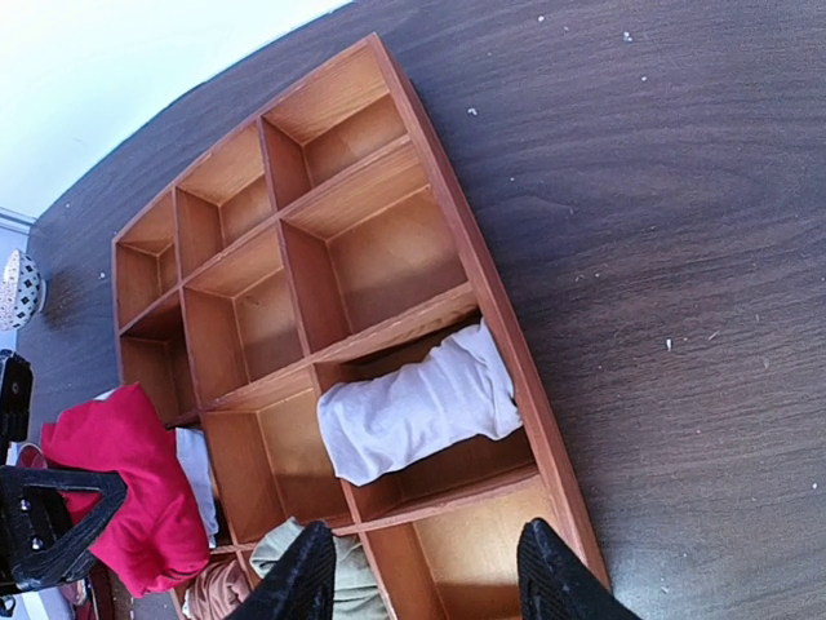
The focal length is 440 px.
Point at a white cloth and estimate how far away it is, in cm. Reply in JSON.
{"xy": [385, 423], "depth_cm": 18.1}
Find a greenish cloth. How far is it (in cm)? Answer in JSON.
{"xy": [356, 599], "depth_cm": 19.4}
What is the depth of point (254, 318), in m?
0.283
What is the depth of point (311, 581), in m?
0.073
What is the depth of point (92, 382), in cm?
37.2
